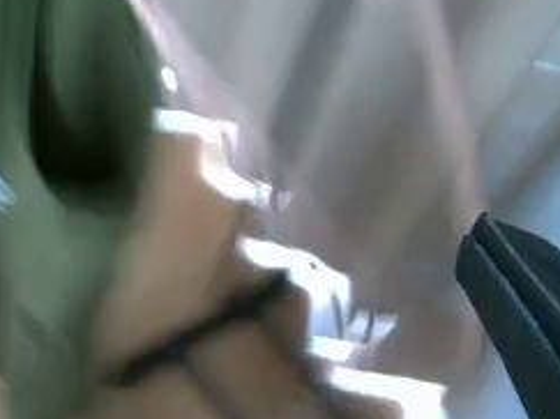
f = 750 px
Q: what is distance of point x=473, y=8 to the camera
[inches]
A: From the viewpoint of this photo, point x=473, y=8 is 32.6 inches away.
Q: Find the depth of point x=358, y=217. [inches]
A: The camera sees point x=358, y=217 at a depth of 45.6 inches.
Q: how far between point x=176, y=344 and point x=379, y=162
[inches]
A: Measured point to point, point x=176, y=344 and point x=379, y=162 are 16.7 inches apart.
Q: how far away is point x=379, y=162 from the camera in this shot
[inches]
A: The estimated depth of point x=379, y=162 from the camera is 41.7 inches.
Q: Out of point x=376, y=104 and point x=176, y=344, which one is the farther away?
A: Of the pair point x=376, y=104 and point x=176, y=344, the one farther out is point x=176, y=344.
